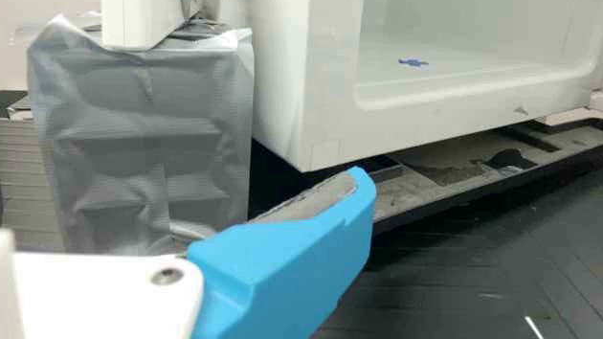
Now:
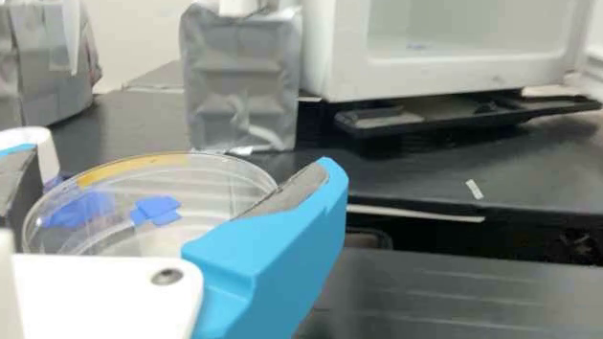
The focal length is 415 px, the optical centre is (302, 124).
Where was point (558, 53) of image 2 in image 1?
[586, 68]
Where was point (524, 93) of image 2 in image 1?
[548, 120]
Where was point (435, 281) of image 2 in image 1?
out of view
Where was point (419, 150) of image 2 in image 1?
[436, 238]
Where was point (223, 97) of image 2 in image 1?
[121, 181]
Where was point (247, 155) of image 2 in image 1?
hidden
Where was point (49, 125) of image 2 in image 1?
out of view
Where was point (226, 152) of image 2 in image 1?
hidden
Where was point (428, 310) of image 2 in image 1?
out of view
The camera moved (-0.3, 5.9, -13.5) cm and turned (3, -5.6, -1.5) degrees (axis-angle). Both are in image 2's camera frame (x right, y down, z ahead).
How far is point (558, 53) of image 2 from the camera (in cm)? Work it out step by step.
Match in image 1: (586, 68)
Lens distortion: small
Without the rotation = (586, 68) rotated by (-3, 5.6, 1.5) degrees = (649, 95)
Shift in x = 649 - 558 = 91 px
Pixels from centre = 649 - 302 = 347 px
Depth = (focal length * move right - pixels from centre * move ahead) / shift = (415 * (-0.3) - 347 * (-13.5)) / 91 = (-124.5 - (-4684.5)) / 91 = 4560 / 91 = 50.1 cm
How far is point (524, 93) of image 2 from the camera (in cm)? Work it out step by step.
Match in image 1: (548, 120)
Lens distortion: small
Without the rotation = (548, 120) rotated by (-3, 5.6, 1.5) degrees = (606, 150)
Shift in x = 606 - 524 = 82 px
Pixels from centre = 606 - 302 = 304 px
Depth = (focal length * move right - pixels from centre * move ahead) / shift = (415 * (-0.3) - 304 * (-13.5)) / 82 = (-124.5 - (-4104)) / 82 = 3979.5 / 82 = 48.5 cm
